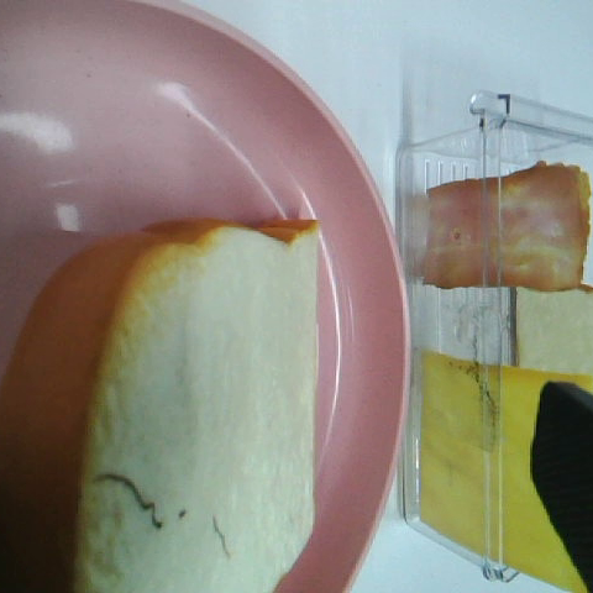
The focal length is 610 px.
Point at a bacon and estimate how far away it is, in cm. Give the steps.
Position in the image: (538, 246)
Endpoints: (505, 286), (507, 176)
Size in pixels = sqrt((507 - 505)^2 + (286 - 176)^2) = 110 px
True size ≈ 4.1 cm
Distance = focal length * true size / size in pixels = 610 * 4.1 / 110 = 22.7 cm
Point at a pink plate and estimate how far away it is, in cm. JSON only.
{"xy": [71, 122], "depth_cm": 16.0}
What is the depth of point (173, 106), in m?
0.177
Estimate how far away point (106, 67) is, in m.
0.161
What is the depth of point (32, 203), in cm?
15.6
